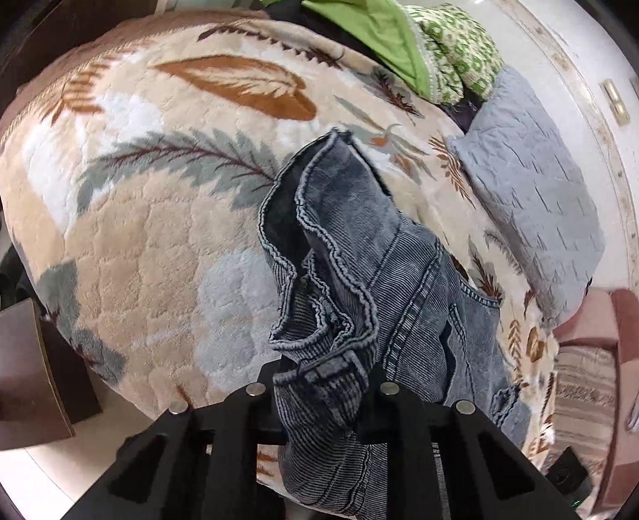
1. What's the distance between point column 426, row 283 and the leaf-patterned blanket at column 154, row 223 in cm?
It's about 17.2 cm.
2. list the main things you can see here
there's a crumpled piece of denim clothing, a leaf-print bed cover, a grey pillow, some green fabric and a black gripper.
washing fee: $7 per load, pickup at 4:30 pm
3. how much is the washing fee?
$7 per load
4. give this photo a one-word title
laundry
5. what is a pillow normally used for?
it's used to rest your head on while sleeping or lying down.
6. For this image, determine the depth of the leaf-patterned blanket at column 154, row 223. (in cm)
Maybe 12.0 cm.
